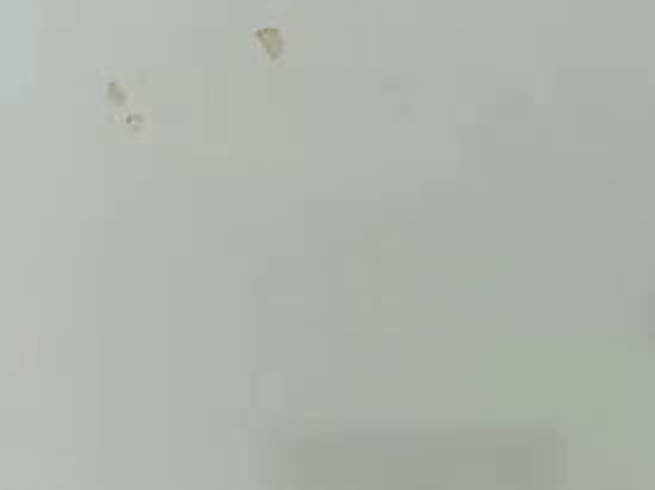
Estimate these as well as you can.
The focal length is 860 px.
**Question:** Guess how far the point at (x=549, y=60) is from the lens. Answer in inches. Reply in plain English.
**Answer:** The depth of the point at (x=549, y=60) is 10.3 inches.

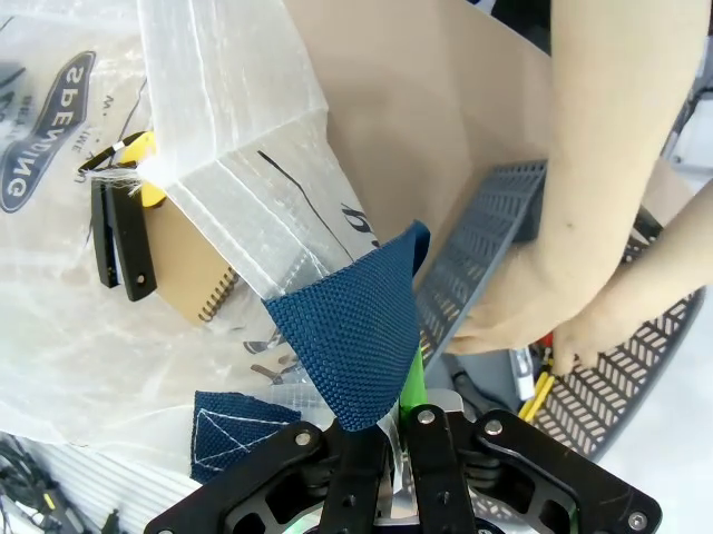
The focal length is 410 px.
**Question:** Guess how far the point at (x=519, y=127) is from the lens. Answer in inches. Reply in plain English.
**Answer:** The depth of the point at (x=519, y=127) is 13.7 inches.

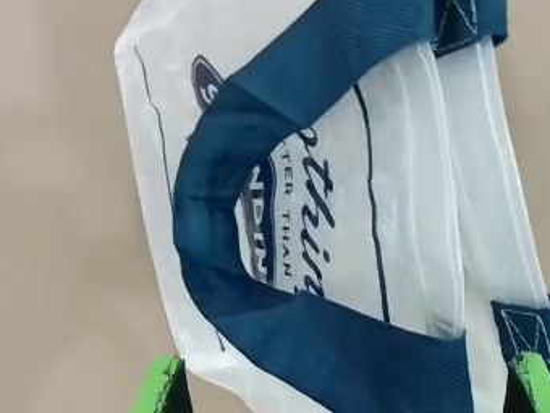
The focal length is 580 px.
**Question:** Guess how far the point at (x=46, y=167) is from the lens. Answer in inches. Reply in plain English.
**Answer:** The depth of the point at (x=46, y=167) is 15.5 inches.

